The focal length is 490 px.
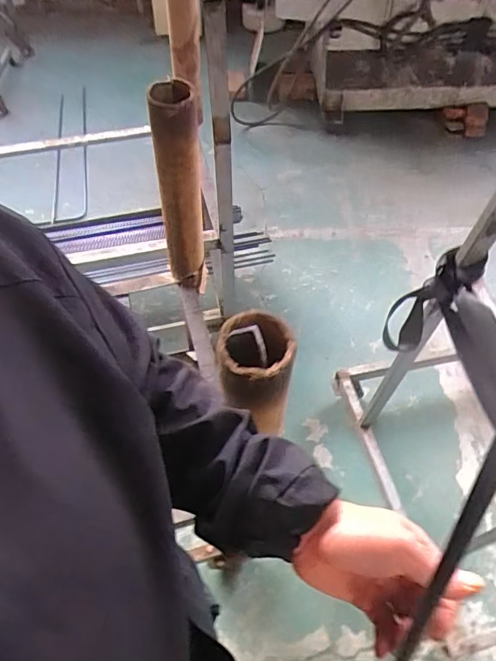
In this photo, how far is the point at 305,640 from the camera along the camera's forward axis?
127.6cm

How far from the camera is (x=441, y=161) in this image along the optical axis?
2.518m

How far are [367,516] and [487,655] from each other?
119.6cm

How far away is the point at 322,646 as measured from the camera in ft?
4.157

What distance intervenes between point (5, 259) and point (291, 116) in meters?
2.761

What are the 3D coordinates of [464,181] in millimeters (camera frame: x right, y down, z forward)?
(1050, -721, 2386)

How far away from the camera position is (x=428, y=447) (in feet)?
5.115

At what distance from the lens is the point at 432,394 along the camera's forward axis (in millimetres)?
1699

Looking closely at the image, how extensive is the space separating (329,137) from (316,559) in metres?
2.584

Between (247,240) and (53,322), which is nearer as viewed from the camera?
(53,322)

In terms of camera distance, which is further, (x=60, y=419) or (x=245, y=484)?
(x=245, y=484)

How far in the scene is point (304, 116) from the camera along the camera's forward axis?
2.698 metres

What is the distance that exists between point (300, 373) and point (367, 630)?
0.836 meters

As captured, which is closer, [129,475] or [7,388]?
[7,388]

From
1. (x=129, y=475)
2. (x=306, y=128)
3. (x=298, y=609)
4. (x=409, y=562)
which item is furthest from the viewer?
(x=306, y=128)

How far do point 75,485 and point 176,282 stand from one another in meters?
1.012

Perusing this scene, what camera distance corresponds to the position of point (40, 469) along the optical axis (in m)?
0.235

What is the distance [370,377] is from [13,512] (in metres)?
1.495

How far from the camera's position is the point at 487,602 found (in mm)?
1322

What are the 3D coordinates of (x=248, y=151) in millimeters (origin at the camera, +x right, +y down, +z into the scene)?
(2, -949, 2614)

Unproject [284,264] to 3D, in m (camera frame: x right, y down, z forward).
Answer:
(0.153, -0.279, 2.072)

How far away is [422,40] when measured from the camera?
243.9cm

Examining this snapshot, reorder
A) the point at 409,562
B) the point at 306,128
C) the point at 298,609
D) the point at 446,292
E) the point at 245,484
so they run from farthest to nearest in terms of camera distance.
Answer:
the point at 306,128 > the point at 298,609 > the point at 446,292 > the point at 245,484 > the point at 409,562
